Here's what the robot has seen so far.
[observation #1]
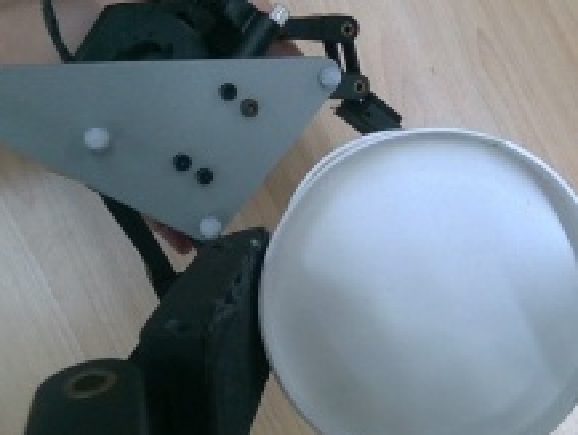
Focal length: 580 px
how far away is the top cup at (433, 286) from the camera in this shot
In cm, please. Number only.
8.7
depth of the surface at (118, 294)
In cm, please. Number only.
36.0
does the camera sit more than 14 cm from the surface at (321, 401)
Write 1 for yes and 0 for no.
0
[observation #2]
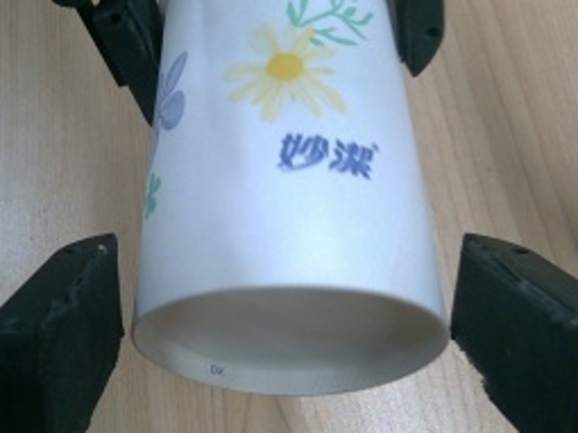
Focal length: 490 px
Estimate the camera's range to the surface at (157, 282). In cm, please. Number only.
9.0
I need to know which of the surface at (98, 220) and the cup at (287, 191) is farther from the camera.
surface at (98, 220)
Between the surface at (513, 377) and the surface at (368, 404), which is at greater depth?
surface at (368, 404)
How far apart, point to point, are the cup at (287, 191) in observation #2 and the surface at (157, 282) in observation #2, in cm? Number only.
2.9
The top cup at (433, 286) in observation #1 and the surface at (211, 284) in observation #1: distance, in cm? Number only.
3.3
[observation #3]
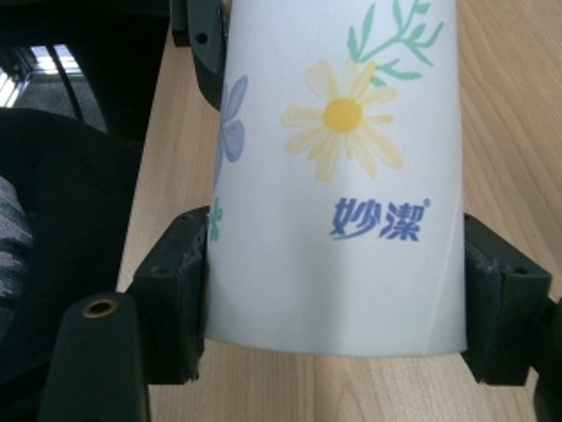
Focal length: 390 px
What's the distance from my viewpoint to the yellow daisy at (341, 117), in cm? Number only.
6.5
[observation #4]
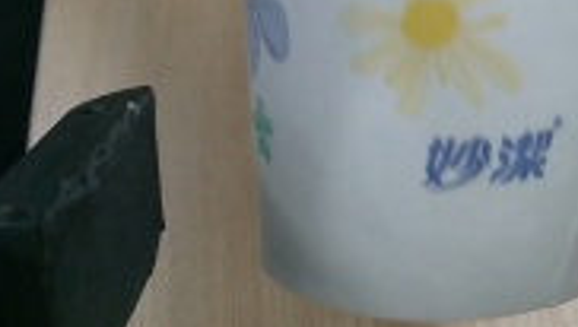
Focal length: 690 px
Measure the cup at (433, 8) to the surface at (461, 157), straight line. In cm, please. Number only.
1.8
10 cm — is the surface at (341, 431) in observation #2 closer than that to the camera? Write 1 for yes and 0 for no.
0
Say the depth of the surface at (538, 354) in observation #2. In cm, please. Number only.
7.7
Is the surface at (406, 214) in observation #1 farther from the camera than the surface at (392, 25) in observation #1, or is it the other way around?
surface at (392, 25) in observation #1
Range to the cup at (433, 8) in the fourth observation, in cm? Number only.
7.5
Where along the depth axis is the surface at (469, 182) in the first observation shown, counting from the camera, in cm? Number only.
8.6
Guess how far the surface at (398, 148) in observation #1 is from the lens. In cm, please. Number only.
8.8
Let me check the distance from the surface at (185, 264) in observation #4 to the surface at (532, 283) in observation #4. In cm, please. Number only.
9.6
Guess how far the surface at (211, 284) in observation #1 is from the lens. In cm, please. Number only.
8.3
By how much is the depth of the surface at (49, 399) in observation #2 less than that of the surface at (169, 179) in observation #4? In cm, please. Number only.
12.1
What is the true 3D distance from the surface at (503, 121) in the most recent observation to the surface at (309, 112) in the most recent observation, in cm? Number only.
3.3
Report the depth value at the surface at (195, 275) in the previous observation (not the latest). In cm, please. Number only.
7.4
